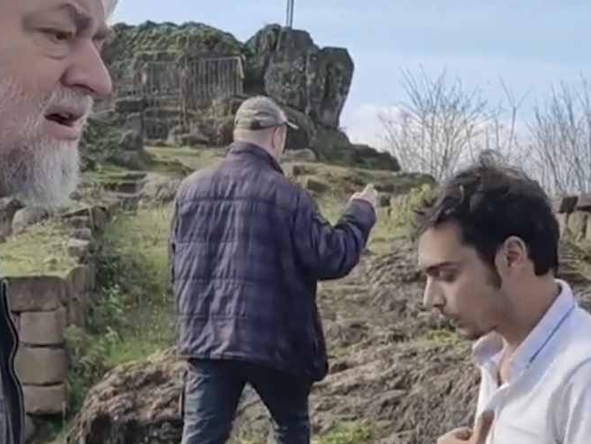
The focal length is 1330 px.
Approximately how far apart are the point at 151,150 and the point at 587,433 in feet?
66.6

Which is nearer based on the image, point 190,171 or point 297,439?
point 297,439

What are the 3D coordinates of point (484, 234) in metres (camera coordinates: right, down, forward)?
(0.41, 0.03, 2.86)

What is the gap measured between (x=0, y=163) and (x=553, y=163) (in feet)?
59.2

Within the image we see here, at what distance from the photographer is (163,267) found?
1300cm

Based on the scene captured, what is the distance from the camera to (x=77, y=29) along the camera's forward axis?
166 centimetres

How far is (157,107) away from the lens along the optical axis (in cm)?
2658

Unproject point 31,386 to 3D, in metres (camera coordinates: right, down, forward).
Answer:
(-1.81, 1.13, 9.20)

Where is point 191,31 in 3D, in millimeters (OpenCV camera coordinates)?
(-2332, -4288, 30452)

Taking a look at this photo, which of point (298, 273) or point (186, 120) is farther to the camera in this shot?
point (186, 120)

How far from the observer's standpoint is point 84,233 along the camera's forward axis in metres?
12.5

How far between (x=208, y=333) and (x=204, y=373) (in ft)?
0.53

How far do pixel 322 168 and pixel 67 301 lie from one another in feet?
37.8

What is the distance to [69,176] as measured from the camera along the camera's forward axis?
6.00 feet

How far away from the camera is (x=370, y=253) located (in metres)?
12.1

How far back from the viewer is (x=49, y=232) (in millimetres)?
12257

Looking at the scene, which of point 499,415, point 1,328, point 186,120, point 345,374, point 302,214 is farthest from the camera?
point 186,120

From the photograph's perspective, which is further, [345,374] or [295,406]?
[345,374]

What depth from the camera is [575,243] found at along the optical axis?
41.4 ft

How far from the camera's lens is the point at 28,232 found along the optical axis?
12.3 meters

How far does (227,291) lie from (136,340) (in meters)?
5.65

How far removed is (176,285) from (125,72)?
24296 millimetres

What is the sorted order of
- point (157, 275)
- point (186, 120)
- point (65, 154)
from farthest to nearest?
1. point (186, 120)
2. point (157, 275)
3. point (65, 154)
